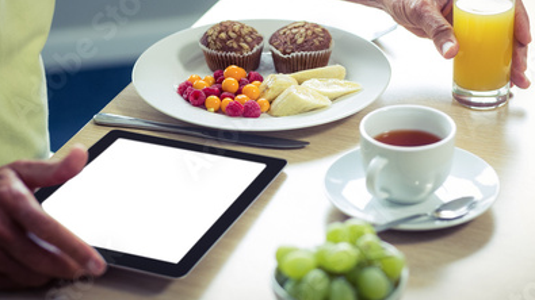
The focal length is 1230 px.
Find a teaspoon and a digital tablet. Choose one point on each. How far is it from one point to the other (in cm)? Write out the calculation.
Teaspoon: at (438, 212), depth ≈ 107.5 cm
Digital tablet: at (157, 199), depth ≈ 112.1 cm
Offset across the image ≈ 25.1 cm
Depth offset = 112.1 − 107.5 = 4.6 cm
Distance = √(offset across the image² + depth offset²) = √(25.1² + 4.6²) = 25.5 cm
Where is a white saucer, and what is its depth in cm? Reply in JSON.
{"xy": [388, 211], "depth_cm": 109.2}
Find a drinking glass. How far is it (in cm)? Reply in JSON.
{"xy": [484, 30], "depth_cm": 126.5}
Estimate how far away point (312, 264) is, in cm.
91.6
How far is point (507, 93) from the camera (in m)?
1.286
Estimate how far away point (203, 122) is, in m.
1.235
